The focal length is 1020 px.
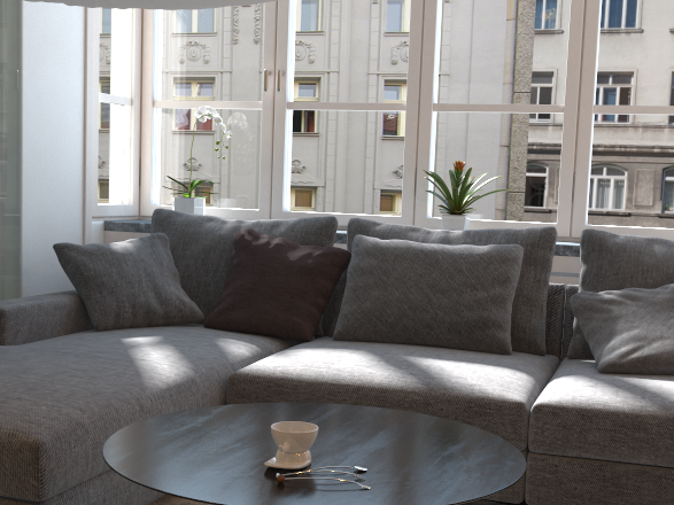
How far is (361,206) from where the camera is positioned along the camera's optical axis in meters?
62.6

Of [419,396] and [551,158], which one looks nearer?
[419,396]

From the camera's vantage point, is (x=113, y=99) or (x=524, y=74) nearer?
(x=113, y=99)

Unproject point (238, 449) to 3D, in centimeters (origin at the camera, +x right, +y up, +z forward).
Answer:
(-20, -39, 200)

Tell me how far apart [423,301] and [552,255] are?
0.54m

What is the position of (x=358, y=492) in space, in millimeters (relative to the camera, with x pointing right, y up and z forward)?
(38, -417, 1742)

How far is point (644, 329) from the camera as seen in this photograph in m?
3.34

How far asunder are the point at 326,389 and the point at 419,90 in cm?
187

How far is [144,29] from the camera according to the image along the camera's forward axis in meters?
4.92

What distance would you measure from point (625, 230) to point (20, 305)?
245 centimetres

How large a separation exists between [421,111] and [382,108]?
0.61ft

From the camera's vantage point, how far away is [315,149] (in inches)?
2507

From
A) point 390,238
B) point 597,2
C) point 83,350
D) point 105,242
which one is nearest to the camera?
point 83,350

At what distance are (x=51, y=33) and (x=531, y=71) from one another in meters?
56.3

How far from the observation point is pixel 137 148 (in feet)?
16.2

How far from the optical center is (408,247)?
12.5 ft

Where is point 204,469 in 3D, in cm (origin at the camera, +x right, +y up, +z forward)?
(-24, -40, 185)

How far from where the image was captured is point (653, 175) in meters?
56.3

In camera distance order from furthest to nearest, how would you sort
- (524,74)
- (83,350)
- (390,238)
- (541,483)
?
(524,74)
(390,238)
(83,350)
(541,483)

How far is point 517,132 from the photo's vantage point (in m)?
58.8

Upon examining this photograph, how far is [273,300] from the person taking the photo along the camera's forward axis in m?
3.83

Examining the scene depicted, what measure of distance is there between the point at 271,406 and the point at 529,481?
0.94 m

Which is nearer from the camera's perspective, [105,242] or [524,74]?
[105,242]
